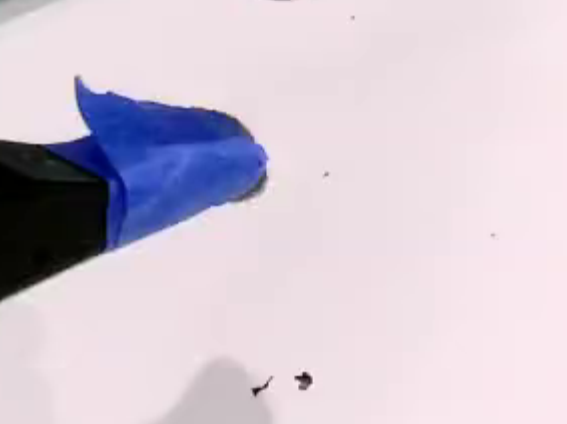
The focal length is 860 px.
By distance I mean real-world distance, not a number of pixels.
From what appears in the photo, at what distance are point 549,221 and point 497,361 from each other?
4.0 cm

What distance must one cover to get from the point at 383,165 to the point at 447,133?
0.78 inches

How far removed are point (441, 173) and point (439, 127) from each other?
0.058 feet

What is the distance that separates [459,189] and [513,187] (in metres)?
0.012

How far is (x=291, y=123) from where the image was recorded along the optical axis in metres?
0.204

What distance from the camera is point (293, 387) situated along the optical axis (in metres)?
0.150

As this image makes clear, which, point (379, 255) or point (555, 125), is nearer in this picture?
point (379, 255)

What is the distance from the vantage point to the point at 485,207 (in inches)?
7.04

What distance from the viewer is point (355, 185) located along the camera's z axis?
0.612 feet

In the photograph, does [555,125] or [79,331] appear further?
[555,125]

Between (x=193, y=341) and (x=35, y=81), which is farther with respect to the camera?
(x=35, y=81)

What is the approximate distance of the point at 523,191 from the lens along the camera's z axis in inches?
7.15

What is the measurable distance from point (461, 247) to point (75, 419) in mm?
78

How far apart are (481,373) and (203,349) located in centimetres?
4.9

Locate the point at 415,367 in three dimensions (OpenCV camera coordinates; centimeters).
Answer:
(2.3, 3.0, 15.1)

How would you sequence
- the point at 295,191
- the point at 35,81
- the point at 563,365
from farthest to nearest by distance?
the point at 35,81 → the point at 295,191 → the point at 563,365

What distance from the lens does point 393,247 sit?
17.2cm

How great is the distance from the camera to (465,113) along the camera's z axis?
0.204 meters

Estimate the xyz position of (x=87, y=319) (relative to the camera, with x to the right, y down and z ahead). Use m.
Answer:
(-0.035, 0.021, 0.164)

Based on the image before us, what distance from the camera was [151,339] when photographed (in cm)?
15.9

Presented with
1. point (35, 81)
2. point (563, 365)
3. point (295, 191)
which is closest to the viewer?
point (563, 365)

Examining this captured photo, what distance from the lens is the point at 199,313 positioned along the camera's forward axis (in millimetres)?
163

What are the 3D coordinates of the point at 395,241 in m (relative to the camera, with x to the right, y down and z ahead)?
(0.023, 0.006, 0.173)
